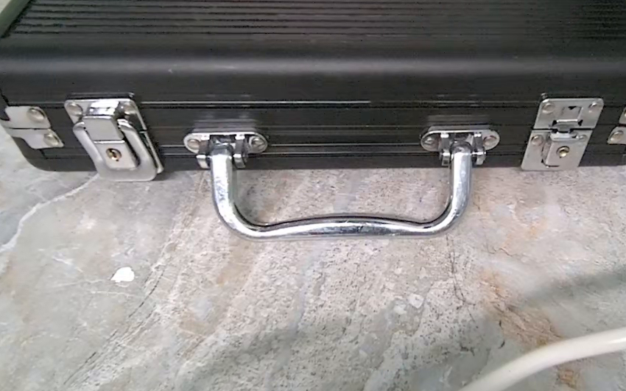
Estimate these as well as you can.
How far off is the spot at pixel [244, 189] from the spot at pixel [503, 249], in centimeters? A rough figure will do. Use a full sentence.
Taking depth into account, the spot at pixel [503, 249] and the spot at pixel [244, 189] are 13 centimeters apart.
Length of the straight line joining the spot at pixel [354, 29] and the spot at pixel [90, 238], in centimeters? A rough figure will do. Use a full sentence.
The estimated distance from the spot at pixel [90, 238] to the spot at pixel [354, 29] is 15 centimeters.
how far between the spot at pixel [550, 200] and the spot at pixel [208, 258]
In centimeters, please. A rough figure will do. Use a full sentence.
Measured point to point, the spot at pixel [550, 200] and the spot at pixel [208, 258] are 17 centimeters apart.
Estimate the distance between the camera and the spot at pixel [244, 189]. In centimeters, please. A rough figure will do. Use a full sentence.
From the lens, the spot at pixel [244, 189] is about 25 centimeters away.
